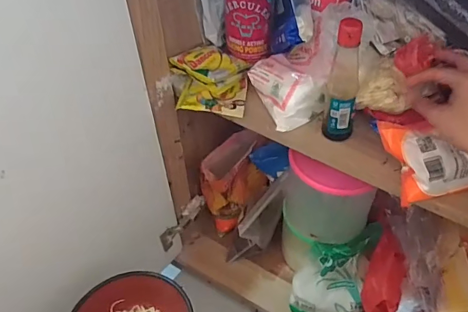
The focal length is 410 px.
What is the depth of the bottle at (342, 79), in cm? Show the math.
Edges: (354, 17), (335, 141)
Actual size ≈ 15.0 cm
Apparent size = √((354 - 335)² + (141 - 17)²) = 125 px
Depth = focal length · actual size / apparent size = 410 · 15.0 / 125 = 49.2 cm
